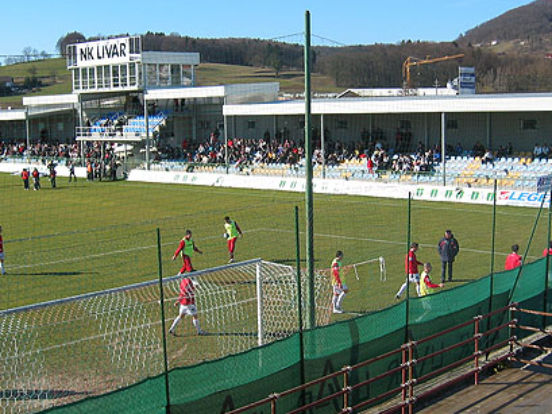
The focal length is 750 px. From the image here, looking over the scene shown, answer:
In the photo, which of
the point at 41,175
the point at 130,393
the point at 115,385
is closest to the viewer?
the point at 130,393

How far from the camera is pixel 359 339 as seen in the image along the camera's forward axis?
412 inches

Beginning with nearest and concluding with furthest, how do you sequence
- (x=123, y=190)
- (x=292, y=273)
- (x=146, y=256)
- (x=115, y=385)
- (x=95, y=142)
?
1. (x=115, y=385)
2. (x=292, y=273)
3. (x=146, y=256)
4. (x=123, y=190)
5. (x=95, y=142)

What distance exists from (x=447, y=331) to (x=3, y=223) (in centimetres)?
2764

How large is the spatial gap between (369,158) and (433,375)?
3514 centimetres

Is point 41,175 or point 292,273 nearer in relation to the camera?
point 292,273

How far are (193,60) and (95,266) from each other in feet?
143

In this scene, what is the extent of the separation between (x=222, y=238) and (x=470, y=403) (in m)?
17.3

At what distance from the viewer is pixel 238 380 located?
9.13 meters

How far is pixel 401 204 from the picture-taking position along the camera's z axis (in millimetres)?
35683

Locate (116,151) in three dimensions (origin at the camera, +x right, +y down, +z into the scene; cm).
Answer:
(-1286, -448, 6126)

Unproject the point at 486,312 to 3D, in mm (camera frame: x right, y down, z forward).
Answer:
(3621, 1811, 12776)

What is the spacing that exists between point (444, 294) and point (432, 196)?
25.9 metres

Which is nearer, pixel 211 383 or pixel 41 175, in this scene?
pixel 211 383

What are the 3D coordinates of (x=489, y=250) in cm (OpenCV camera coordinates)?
(691, 140, 2405)

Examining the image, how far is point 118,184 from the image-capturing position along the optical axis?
51.6 meters

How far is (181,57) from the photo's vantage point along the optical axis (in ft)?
205

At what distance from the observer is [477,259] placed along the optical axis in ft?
73.8

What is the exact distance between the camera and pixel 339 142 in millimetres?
51864

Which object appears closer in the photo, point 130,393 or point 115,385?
point 130,393

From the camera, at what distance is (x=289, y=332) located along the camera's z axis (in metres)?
14.7

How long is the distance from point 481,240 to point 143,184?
3017cm

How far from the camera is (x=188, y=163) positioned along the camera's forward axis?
170 ft
